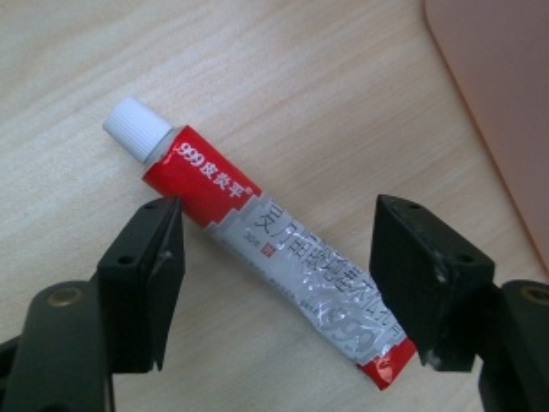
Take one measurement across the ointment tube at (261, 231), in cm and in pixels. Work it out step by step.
Actual size ≈ 12.6 cm
Endpoints: (119, 106), (407, 359)
Size in the image = √((407 − 119)² + (359 − 106)²) = 383 px
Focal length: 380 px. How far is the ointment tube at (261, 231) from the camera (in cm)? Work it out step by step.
Distance from the camera = focal length × actual size / size in the image = 380 × 12.6 / 383 = 12.5 cm
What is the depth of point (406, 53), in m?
0.138
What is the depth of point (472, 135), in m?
0.143
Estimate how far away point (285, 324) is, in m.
0.136
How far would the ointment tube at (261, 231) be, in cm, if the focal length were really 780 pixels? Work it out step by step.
Distance from the camera = focal length × actual size / size in the image = 780 × 12.6 / 383 = 25.7 cm
